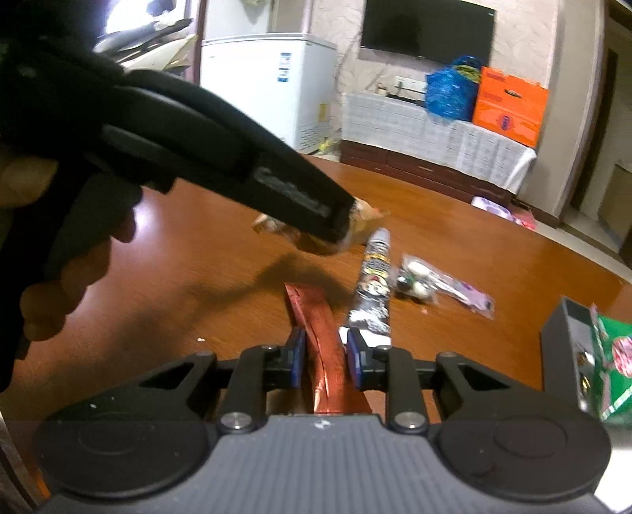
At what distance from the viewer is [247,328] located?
0.680 feet

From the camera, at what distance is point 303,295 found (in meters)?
0.210

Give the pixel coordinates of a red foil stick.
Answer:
(320, 328)

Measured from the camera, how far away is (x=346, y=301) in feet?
0.791

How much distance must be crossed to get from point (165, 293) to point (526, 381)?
0.308 meters

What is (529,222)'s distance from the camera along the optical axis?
1.605 metres

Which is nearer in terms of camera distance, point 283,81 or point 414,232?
point 414,232

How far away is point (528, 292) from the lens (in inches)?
10.77

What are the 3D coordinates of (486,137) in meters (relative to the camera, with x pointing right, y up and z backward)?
(0.982, 0.760, -1.427)

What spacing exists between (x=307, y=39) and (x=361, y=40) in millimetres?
600

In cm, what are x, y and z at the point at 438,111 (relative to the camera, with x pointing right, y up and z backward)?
(70.8, 92.4, -149.9)

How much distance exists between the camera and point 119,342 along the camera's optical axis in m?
0.174

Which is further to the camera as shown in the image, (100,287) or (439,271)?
(439,271)

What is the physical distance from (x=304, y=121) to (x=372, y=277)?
189.3cm

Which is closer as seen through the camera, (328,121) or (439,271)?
(439,271)

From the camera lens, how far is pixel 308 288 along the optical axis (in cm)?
22.1

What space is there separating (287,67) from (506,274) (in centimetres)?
182.1

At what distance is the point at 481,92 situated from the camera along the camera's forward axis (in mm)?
1329
